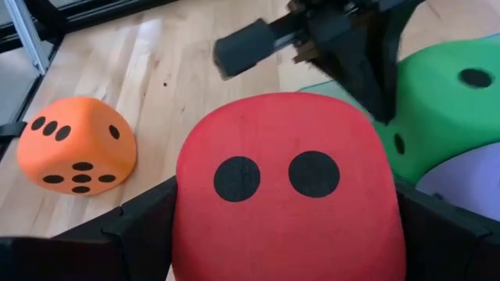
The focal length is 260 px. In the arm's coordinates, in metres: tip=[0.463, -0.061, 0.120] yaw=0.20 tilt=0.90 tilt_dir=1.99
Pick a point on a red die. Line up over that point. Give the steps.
Red die: at (285, 187)
Going straight down, the gripper lands at: (276, 186)
Error right in the picture ≈ 0.006 m
Error up in the picture ≈ -0.008 m
Picture right, in the arm's axes = (cos(yaw), sin(yaw)) = (cos(0.20), sin(0.20)) = (0.980, 0.199)
Picture up, in the arm's axes = (-sin(yaw), cos(yaw)) = (-0.199, 0.980)
Move = error right × picture right + error up × picture up = 0.006 × (0.980, 0.199) + (-0.008) × (-0.199, 0.980) = (0.007, -0.007) m
Goal = tip + move = (0.463, -0.061) + (0.007, -0.007) = (0.470, -0.068) m
Distance to move = √(0.007² + (-0.007)²) = 0.010 m
Already lined up (within 0.02 m)? 0.010 < 0.02, so yes
